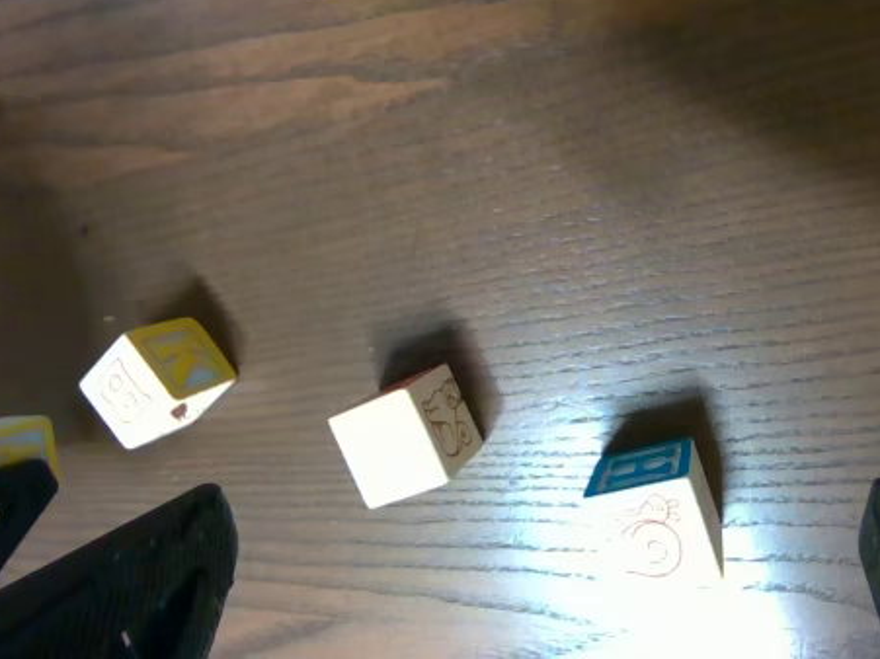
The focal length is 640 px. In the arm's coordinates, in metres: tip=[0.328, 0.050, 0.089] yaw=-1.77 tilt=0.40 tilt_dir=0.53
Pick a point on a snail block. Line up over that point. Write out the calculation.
Snail block: at (646, 494)
Going straight down, the gripper lands at: (628, 378)
Error right in the picture ~ 0.010 m
Error up in the picture ~ -0.024 m
Picture right, in the arm's axes = (cos(yaw), sin(yaw)) = (cos(-1.77), sin(-1.77)) = (-0.198, -0.980)
Picture up, in the arm's axes = (-sin(yaw), cos(yaw)) = (0.980, -0.198)
Move = error right * picture right + error up * picture up = 0.010 * (-0.198, -0.980) + (-0.024) * (0.980, -0.198) = (-0.025, -0.005) m
Goal = tip + move = (0.328, 0.050) + (-0.025, -0.005) = (0.303, 0.045) m
Length of the move = sqrt((-0.025)**2 + (-0.005)**2) = 0.025 m
Lined up before the move (within 0.02 m)? 0.025 >= 0.02, so no
